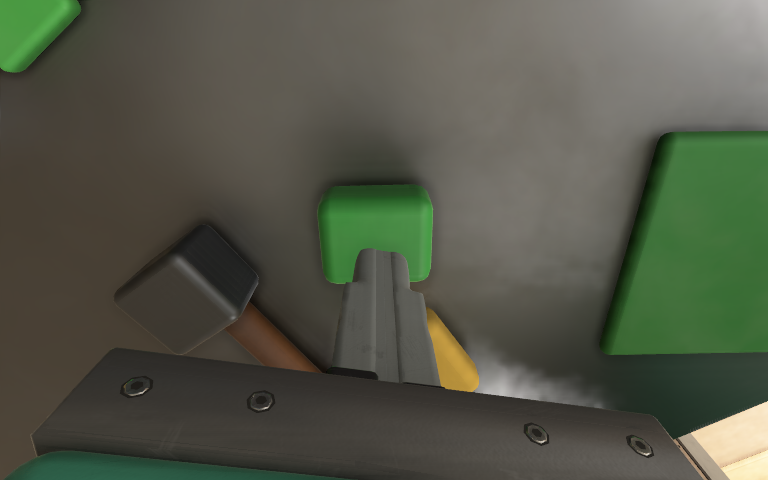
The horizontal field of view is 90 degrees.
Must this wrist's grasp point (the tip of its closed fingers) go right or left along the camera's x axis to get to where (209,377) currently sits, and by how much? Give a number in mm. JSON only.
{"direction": "left", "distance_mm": 29}

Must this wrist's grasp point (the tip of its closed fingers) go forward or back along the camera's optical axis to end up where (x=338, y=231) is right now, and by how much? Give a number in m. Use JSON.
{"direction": "forward", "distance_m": 0.030}

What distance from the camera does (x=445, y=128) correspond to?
8.15 inches

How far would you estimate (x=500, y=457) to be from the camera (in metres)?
0.065

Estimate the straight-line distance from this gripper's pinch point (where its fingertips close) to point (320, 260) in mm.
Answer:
84

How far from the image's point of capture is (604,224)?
233 mm

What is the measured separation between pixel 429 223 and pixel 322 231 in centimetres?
5.5

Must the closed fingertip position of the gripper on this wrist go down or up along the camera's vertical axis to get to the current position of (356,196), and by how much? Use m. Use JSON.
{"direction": "up", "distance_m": 0.035}

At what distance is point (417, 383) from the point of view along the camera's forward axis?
9.3cm

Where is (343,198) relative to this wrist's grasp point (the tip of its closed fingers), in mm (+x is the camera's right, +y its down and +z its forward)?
(-18, -34, 30)

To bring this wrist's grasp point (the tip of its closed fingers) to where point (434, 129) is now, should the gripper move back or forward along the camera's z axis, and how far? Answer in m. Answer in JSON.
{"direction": "forward", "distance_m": 0.043}

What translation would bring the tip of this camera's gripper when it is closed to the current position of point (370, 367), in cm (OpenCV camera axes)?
(-0.1, 1.9, -6.8)

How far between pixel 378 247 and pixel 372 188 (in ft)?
0.108

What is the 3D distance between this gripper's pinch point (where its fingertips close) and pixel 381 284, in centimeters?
3.0

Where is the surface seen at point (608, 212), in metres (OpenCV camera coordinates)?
(0.134, -0.016, 0.229)

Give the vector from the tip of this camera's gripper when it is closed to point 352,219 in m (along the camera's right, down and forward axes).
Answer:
(-0.014, -0.023, 0.028)

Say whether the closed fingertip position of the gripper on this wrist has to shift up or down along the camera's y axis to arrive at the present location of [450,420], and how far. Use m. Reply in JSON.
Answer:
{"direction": "down", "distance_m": 0.020}

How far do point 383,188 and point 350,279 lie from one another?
0.052m

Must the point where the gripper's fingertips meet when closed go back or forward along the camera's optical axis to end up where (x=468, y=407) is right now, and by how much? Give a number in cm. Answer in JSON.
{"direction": "back", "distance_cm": 9.0}

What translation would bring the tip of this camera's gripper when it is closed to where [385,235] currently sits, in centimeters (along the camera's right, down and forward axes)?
(0.3, -1.5, 3.2)
